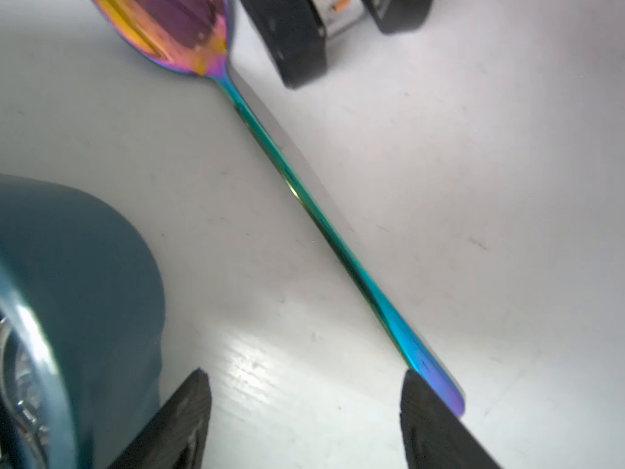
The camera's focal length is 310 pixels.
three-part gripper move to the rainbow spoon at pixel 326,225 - 11 millimetres right, then 33 millimetres up, then 38 millimetres forward
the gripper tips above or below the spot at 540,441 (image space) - above
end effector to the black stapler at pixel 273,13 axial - 32 millimetres
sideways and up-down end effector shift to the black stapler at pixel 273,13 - 6 millimetres left, then 96 millimetres up
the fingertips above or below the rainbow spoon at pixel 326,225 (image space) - below
